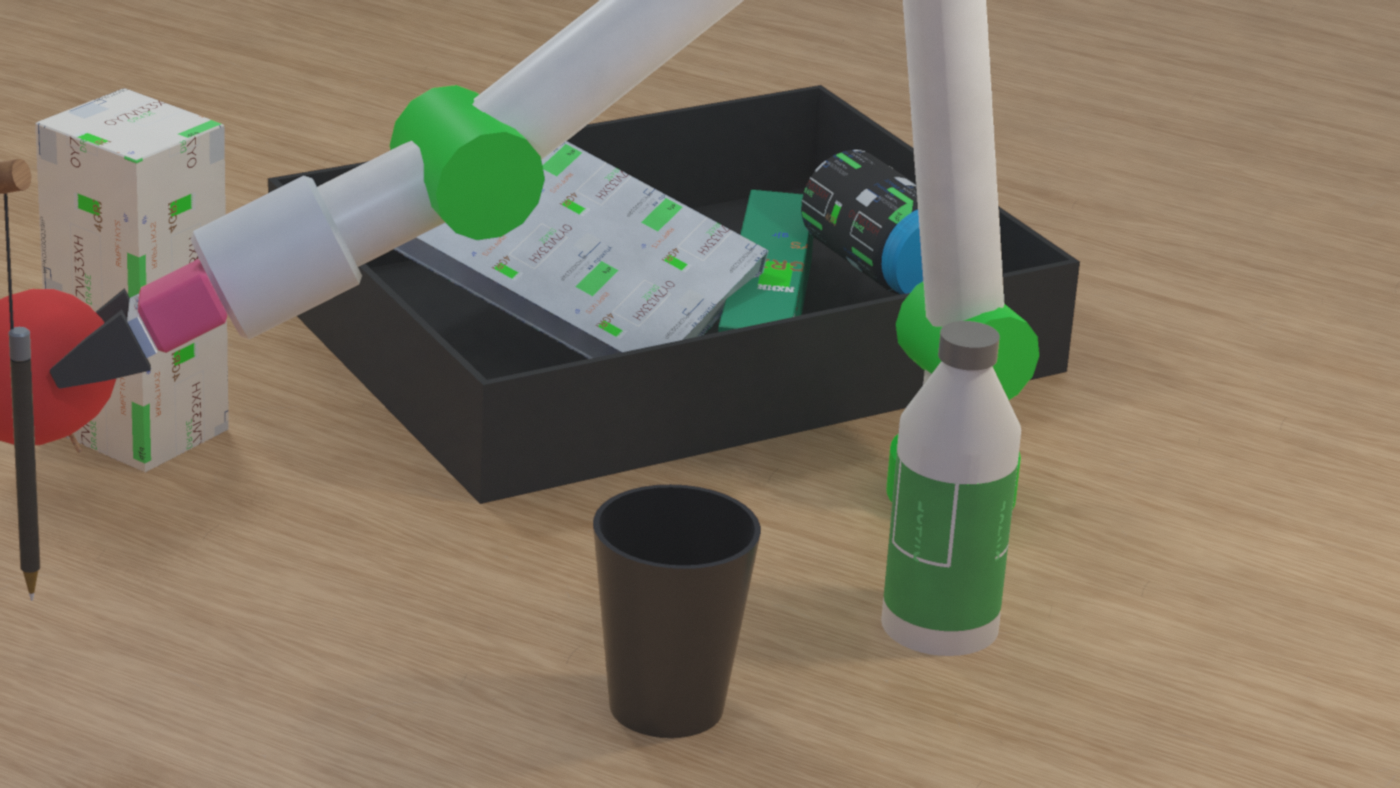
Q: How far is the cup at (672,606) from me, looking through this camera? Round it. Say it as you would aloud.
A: five feet
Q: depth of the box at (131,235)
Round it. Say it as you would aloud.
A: six feet
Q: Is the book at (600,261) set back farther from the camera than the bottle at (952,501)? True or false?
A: true
